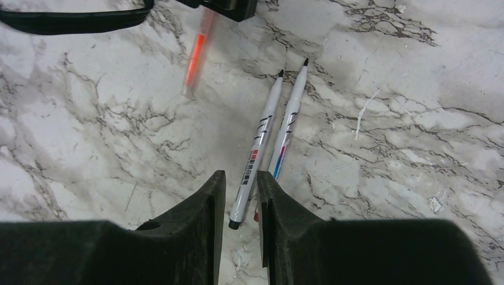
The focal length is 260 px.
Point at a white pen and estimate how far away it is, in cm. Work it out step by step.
Position in the image: (258, 148)
Edge pixels: (232, 229), (282, 70)
Apparent size = sqrt((282 - 232)^2 + (229 - 70)^2) = 167 px
Physical size ≈ 13.5 cm
Distance = focal length * physical size / apparent size = 260 * 13.5 / 167 = 21.0 cm
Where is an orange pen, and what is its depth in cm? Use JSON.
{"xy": [208, 14], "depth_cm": 22.9}
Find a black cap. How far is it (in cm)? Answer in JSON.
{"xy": [233, 224], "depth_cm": 21.0}
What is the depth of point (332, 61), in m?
0.203
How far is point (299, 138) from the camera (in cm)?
20.7
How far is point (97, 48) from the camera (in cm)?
25.7
